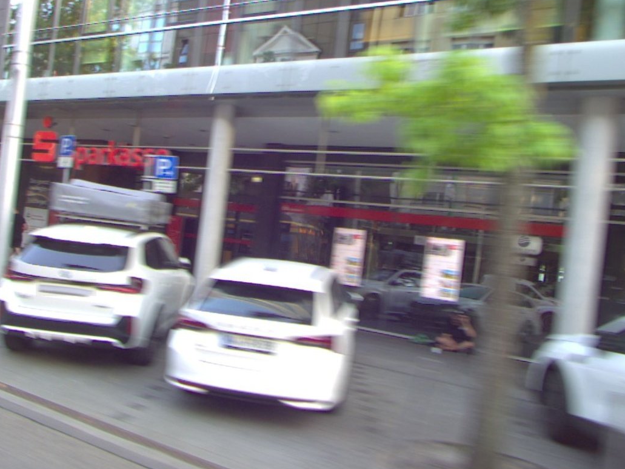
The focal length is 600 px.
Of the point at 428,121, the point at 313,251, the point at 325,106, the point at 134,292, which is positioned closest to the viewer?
the point at 428,121

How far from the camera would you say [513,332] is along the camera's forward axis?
486cm

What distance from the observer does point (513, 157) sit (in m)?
4.85

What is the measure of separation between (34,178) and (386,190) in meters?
10.9

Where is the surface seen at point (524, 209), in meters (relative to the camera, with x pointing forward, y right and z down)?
(4.89, 1.68, -0.19)

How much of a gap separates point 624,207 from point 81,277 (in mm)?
9213

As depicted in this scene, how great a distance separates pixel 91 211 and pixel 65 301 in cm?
139

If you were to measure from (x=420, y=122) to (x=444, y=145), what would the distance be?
0.71 m

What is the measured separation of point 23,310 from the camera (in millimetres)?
6446

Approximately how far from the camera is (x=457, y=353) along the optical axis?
11540 millimetres

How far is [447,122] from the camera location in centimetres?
499

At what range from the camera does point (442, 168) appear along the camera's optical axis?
4992mm

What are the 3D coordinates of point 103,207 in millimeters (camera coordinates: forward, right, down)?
(7391, -2637, -335)

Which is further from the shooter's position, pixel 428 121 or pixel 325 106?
pixel 325 106

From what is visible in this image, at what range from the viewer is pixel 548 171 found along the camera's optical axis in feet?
12.3

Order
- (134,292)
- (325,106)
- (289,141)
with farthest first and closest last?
(289,141) > (134,292) > (325,106)

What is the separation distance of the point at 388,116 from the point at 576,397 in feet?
11.1

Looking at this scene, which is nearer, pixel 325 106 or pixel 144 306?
pixel 325 106

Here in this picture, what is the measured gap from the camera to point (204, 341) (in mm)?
5532

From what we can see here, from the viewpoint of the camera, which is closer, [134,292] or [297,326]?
[297,326]

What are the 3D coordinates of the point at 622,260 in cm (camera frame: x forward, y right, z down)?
(1089, 542, 45)

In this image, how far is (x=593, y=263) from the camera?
828cm

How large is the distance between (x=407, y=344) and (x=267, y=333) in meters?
7.01
